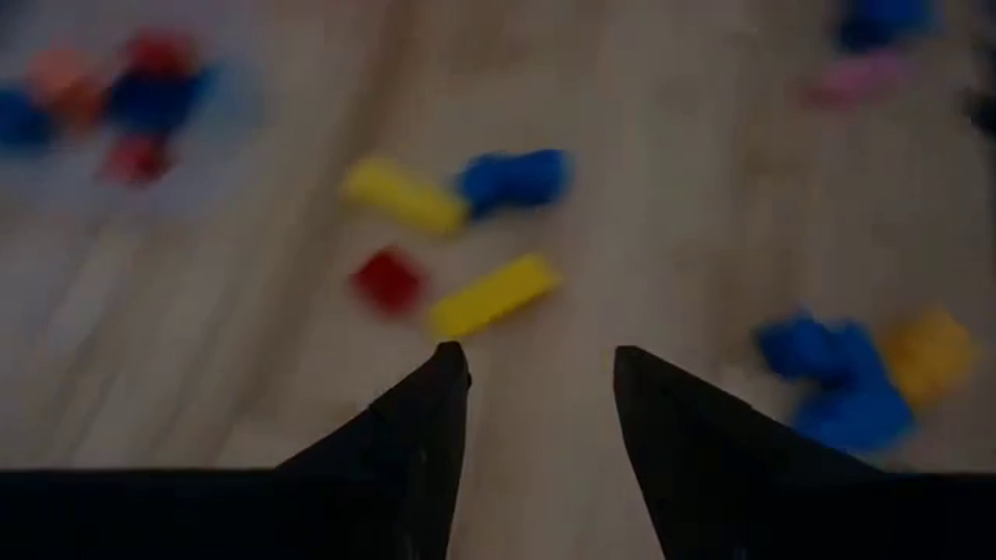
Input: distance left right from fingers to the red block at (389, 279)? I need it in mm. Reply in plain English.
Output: 74 millimeters left, roughly.
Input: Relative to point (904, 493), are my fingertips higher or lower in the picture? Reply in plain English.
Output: In the picture, the fingertips appear higher than point (904, 493).
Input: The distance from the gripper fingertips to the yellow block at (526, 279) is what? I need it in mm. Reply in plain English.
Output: Close to 194 millimeters.
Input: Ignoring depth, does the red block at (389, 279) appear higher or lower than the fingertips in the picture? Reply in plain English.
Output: In the picture, the red block at (389, 279) appears higher than the fingertips.
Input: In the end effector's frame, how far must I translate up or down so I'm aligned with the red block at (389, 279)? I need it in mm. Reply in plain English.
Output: The TCP, moving up or down in the tool frame to center on the red block at (389, 279), needs to go 40 millimeters down.
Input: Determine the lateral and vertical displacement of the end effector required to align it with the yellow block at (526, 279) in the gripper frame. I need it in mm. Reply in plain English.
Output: It's 4 millimeters right and 45 millimeters down in the gripper's frame.
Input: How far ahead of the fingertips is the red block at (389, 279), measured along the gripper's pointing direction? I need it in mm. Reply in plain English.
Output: About 174 millimeters.
